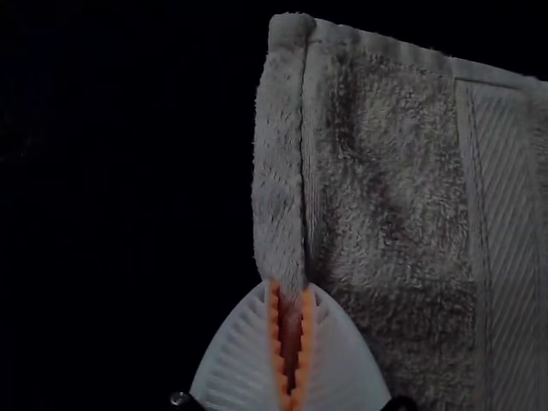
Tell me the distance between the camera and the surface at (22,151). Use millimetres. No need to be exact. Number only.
125
